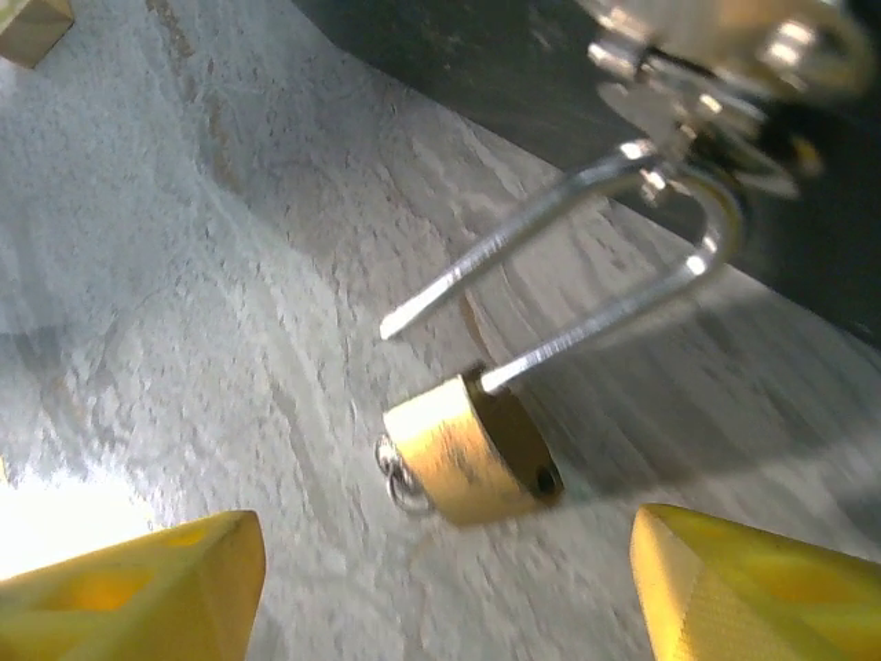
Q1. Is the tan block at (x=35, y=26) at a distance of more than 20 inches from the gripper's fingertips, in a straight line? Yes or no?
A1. No.

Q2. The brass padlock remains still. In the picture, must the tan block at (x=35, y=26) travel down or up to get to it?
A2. down

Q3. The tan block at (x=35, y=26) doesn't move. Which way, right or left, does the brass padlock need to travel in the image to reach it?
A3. left

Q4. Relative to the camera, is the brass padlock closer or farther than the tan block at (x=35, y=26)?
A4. closer

